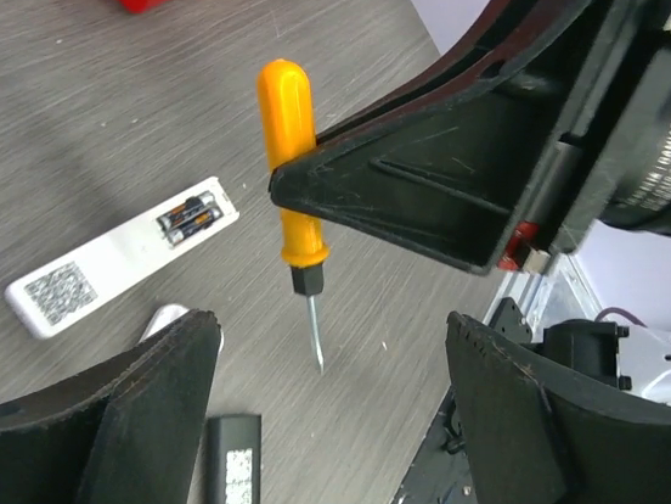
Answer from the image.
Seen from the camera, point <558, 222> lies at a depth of 15.4 centimeters.
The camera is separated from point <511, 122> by 15.2 centimeters.
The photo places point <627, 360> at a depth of 40.4 centimeters.
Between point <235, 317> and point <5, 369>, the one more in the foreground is point <5, 369>.
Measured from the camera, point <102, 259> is 28.1 centimeters away.
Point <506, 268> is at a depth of 16.8 centimeters.
